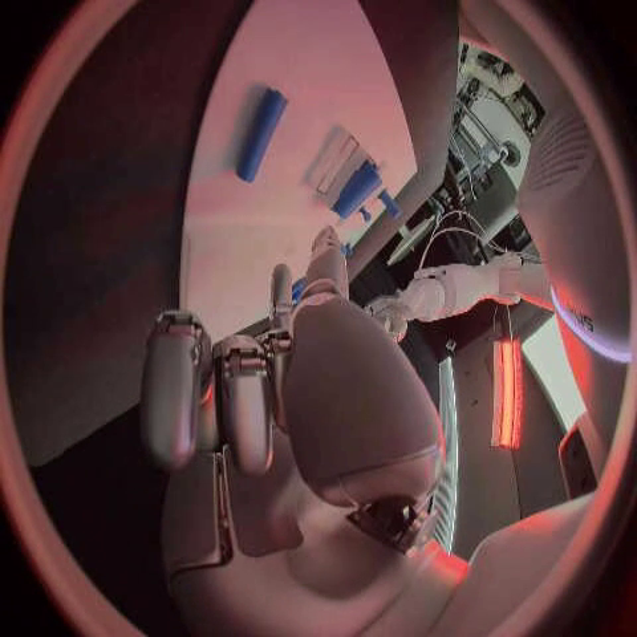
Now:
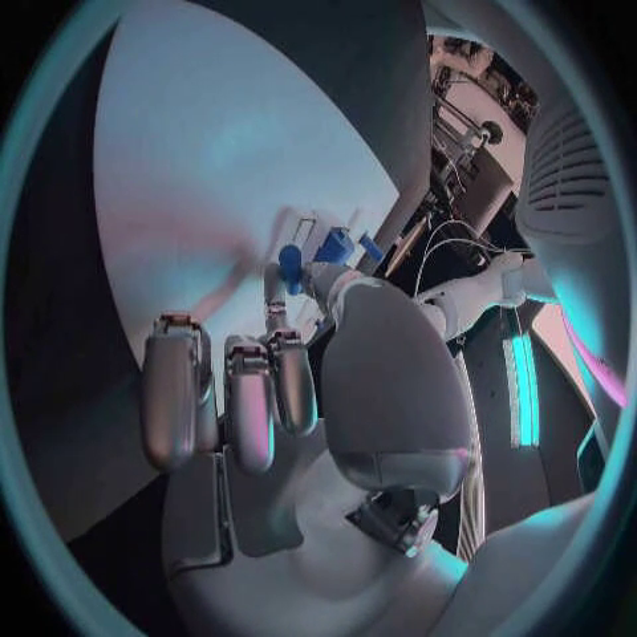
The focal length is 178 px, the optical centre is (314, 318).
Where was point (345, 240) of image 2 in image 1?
[376, 172]
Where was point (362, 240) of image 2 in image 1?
[383, 196]
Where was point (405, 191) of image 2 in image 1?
[423, 170]
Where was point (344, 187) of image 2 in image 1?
[379, 134]
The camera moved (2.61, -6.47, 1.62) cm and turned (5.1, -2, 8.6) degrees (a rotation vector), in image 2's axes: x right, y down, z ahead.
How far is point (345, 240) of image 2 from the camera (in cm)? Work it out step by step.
Match in image 1: (376, 172)
Lens distortion: too large to triangulate
Depth by eye ~ 15.5 cm
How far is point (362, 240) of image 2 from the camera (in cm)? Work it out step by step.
Match in image 1: (383, 196)
Lens distortion: too large to triangulate
Depth by eye ~ 25.4 cm
